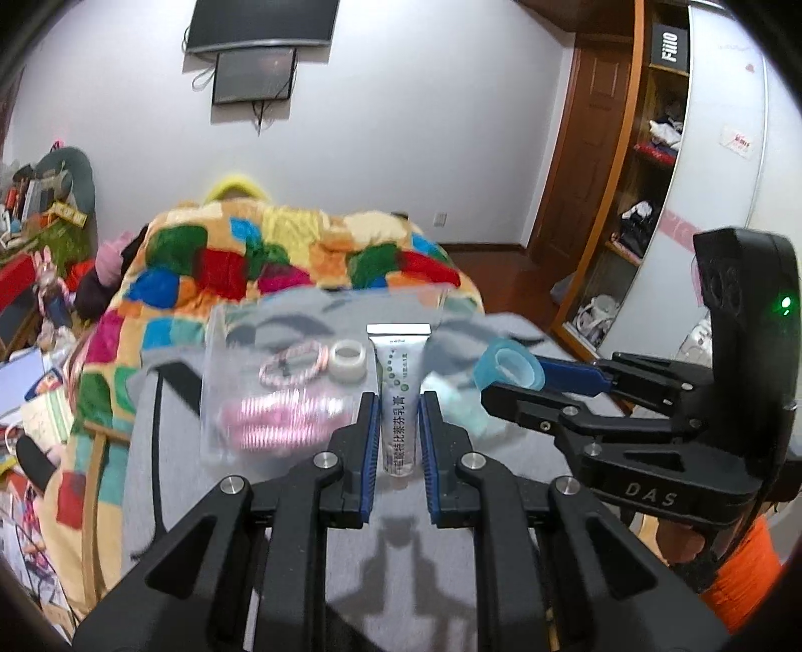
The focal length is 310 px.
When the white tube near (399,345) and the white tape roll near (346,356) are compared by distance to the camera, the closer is the white tube.
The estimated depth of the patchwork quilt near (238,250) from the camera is 64.6 cm.
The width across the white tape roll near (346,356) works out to 3.6 cm.
